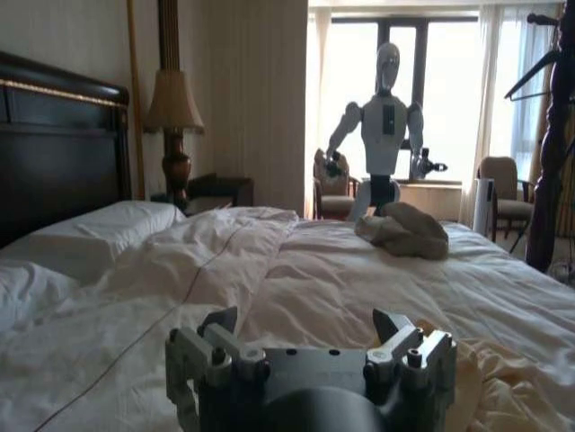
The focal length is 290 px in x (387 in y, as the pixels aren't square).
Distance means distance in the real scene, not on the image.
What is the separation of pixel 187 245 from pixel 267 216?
64.0cm

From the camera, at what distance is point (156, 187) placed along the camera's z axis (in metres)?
2.318

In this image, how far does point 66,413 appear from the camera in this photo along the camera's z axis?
429 mm

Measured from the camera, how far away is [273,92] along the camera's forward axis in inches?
139.35

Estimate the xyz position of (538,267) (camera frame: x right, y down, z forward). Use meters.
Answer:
(1.133, 0.172, 1.331)

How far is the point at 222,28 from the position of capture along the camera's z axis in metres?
3.455

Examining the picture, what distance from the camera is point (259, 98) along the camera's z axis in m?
3.549

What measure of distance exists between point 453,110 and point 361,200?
3.387m

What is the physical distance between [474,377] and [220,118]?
3471mm

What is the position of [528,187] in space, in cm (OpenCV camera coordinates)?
(316.7, -30.3, 387.6)

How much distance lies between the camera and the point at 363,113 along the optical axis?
6.333 ft

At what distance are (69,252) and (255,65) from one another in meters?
2.876

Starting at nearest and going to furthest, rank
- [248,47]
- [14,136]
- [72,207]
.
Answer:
1. [14,136]
2. [72,207]
3. [248,47]

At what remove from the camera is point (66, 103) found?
4.750 ft

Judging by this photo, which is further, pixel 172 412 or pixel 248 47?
pixel 248 47

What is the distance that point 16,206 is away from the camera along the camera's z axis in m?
1.215

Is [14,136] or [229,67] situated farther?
[229,67]

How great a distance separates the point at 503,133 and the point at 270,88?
11.305 feet

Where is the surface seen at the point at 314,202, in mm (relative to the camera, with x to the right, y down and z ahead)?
(282, -147, 3751)

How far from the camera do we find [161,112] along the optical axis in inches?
81.06

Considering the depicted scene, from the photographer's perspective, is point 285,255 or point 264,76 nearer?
point 285,255

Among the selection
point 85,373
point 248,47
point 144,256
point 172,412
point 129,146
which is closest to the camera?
point 172,412

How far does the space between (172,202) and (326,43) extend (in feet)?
10.692
